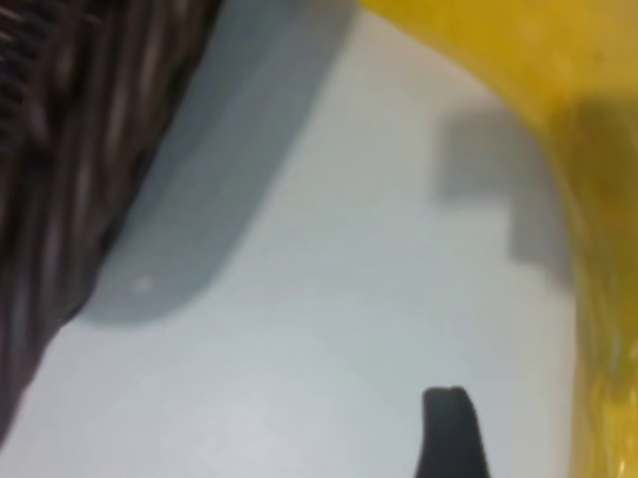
camera-to-point (188, 422) distance: 0.155 m
point (217, 362) z-depth: 0.154 m
camera range to point (85, 304): 0.162 m
depth reading for point (85, 367): 0.162 m
